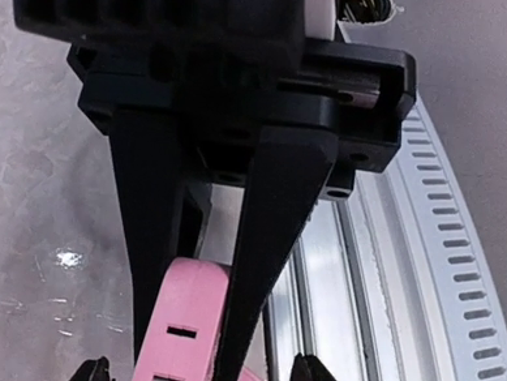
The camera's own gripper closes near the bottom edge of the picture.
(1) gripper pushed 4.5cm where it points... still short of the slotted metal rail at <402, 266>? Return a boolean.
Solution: true
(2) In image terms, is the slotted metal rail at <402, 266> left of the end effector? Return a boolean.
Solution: false
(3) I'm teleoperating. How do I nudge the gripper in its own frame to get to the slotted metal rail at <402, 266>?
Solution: right: 10.6cm, down: 6.2cm, forward: 10.5cm
